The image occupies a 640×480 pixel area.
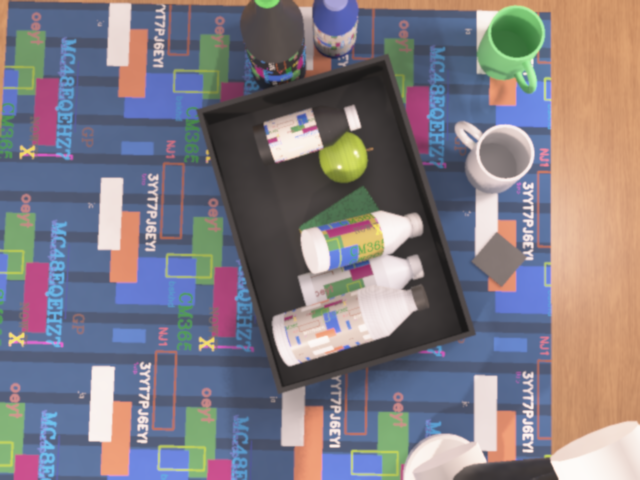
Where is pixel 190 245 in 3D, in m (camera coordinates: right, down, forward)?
(-0.175, 0.007, 1.343)

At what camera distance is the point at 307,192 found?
1347 mm

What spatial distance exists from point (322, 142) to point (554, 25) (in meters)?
1.110

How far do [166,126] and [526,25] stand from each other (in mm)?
503

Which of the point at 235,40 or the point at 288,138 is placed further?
the point at 235,40

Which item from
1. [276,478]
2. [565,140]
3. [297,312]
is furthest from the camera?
[565,140]

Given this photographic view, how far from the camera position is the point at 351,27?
4.140 feet

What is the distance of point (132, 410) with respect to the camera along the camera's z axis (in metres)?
1.319

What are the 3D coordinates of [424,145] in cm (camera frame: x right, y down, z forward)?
(14.2, -12.9, 135.6)

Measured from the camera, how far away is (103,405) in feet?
4.330

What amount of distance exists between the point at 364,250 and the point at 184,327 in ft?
0.897

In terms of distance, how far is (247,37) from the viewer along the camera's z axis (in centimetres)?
117.3

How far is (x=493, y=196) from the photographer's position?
1.348 meters

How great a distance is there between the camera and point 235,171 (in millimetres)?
1350

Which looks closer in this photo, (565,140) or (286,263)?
(286,263)

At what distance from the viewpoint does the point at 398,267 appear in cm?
127.7

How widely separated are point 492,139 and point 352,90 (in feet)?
0.661
